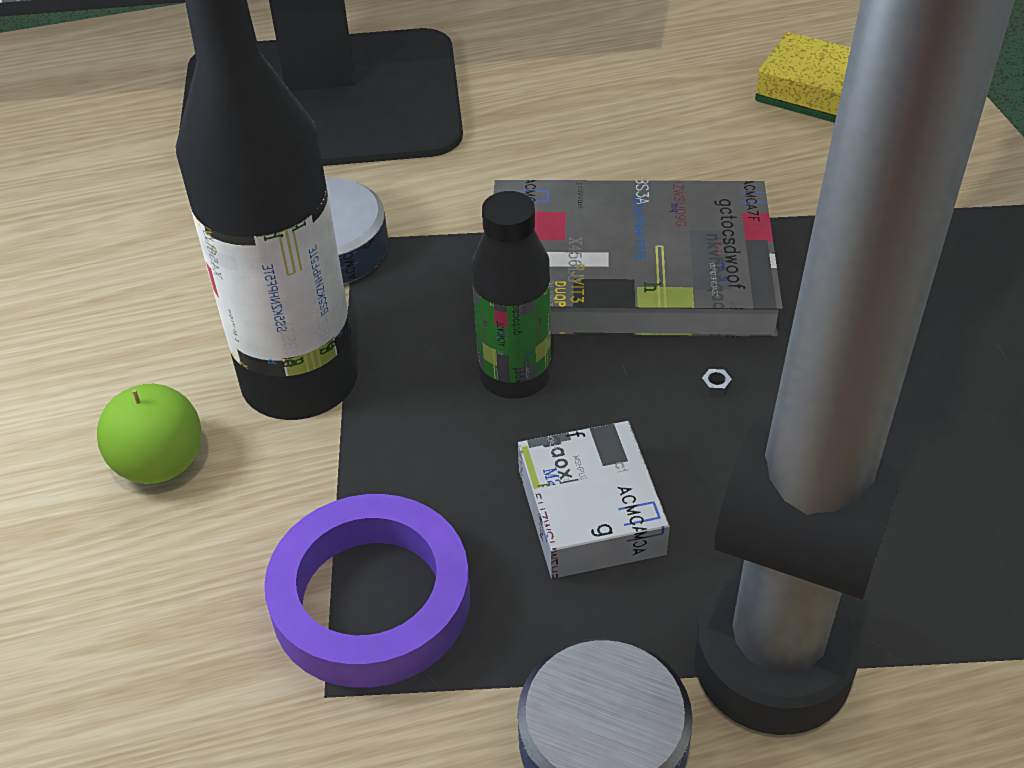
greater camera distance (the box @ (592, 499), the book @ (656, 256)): book
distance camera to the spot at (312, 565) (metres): 0.716
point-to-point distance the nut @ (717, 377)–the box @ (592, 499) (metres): 0.144
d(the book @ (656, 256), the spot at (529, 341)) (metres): 0.133
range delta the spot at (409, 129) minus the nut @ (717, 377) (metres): 0.178
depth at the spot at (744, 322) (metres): 0.831
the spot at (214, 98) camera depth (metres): 0.647
